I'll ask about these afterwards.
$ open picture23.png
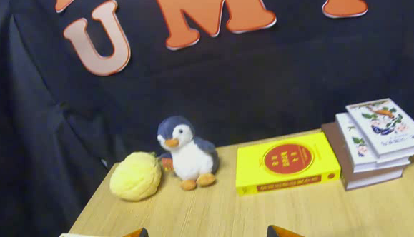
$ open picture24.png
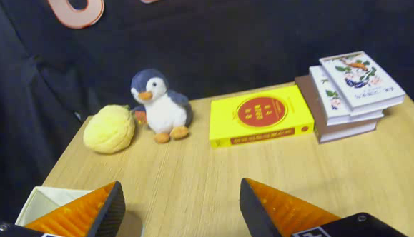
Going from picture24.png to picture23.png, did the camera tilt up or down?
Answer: up
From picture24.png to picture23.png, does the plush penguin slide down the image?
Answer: yes
